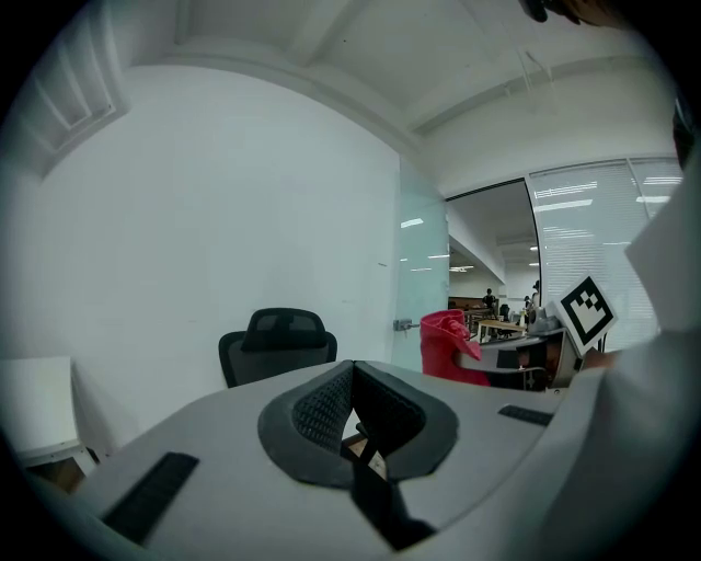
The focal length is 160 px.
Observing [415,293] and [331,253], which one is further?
[415,293]

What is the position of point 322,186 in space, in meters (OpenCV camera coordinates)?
(-0.174, -0.561, 0.913)

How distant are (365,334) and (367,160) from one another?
4.284 ft

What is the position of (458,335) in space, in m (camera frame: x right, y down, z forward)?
(0.119, 0.063, 0.160)

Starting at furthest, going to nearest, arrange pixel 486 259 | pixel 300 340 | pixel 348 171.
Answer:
pixel 486 259 → pixel 348 171 → pixel 300 340

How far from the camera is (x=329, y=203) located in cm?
93.7

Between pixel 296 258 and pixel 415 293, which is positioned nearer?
pixel 296 258

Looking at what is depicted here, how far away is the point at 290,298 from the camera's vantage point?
797 millimetres

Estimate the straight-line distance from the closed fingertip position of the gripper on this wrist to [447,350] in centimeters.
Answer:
12.5

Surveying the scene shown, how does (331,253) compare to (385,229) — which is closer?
(331,253)

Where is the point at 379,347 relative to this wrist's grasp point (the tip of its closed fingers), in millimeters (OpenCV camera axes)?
(193, 437, 1014)

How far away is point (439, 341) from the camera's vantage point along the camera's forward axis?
0.172 metres

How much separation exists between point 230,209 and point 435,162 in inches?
91.18

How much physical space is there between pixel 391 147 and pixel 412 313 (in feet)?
5.072

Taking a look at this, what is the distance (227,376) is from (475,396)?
0.773m

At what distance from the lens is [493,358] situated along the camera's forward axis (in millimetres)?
137

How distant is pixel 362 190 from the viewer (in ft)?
3.563

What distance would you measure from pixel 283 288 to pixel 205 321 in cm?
38.8

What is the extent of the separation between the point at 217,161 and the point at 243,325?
32.15 inches

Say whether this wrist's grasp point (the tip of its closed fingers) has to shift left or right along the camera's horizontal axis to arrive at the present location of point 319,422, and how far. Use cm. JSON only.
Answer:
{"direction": "left", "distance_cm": 2.5}

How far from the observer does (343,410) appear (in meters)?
0.089

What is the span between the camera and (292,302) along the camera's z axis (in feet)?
2.631

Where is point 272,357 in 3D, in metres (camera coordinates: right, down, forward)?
(-0.342, 0.338, 0.635)

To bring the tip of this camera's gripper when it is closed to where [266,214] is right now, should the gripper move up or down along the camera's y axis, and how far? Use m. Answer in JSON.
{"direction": "up", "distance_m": 0.378}

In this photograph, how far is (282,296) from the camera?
30.41 inches

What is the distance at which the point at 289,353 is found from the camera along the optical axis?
0.683 m

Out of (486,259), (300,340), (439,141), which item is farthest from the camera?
(486,259)
